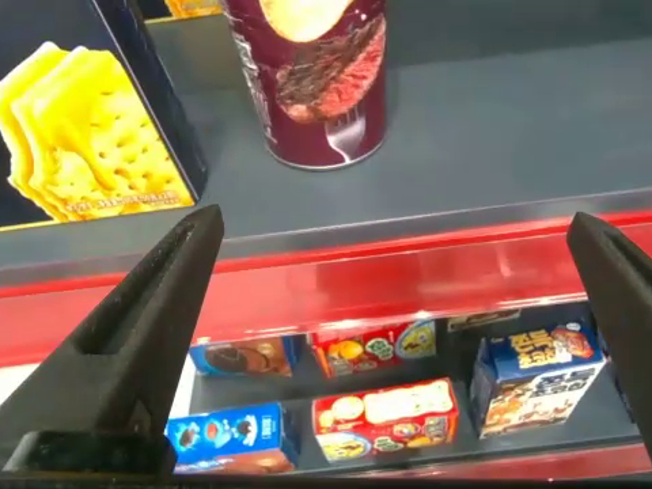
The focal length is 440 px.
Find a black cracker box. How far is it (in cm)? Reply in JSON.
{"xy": [61, 122], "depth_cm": 16.9}
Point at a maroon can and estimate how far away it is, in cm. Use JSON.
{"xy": [319, 82], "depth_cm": 18.4}
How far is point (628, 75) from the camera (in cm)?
24.9
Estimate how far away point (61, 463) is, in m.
0.062
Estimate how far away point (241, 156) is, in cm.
22.5
